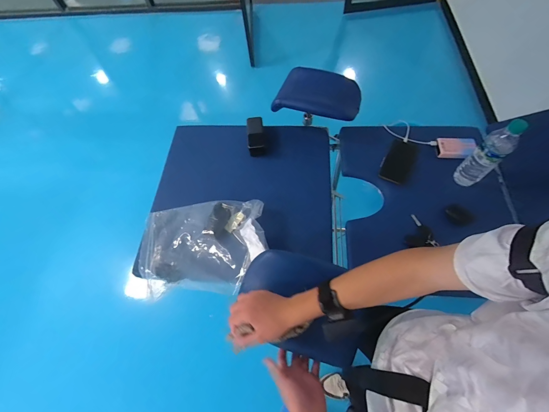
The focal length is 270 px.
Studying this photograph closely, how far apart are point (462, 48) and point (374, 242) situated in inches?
87.34

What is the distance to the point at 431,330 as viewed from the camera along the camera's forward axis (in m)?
0.467

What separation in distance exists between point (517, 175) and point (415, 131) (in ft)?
0.974

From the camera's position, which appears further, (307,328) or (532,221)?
(532,221)

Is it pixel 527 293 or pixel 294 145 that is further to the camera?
pixel 294 145

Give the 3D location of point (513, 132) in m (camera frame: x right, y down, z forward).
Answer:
(0.572, -0.176, 0.644)

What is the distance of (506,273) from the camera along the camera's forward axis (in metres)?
0.274

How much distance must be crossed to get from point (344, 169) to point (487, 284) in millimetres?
610

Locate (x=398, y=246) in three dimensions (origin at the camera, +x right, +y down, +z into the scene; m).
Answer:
(0.341, 0.111, 0.741)

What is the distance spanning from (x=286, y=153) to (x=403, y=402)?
0.702m

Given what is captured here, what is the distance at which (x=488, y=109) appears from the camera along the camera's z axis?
1.927m

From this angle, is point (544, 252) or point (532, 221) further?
point (532, 221)

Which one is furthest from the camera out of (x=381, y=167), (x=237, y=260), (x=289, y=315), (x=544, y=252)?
(x=381, y=167)

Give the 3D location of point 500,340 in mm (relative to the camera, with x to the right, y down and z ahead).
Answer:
(233, 139, 277)

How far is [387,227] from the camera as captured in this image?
755 mm

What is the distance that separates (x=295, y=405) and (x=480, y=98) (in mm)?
2371

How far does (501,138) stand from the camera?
674mm

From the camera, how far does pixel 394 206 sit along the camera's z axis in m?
0.779

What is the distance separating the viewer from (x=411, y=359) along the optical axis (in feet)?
1.416

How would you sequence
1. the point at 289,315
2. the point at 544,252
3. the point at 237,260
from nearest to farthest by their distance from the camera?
the point at 544,252, the point at 289,315, the point at 237,260

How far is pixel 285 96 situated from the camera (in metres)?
0.862

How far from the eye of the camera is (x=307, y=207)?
84.2 centimetres

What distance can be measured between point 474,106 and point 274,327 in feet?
7.860
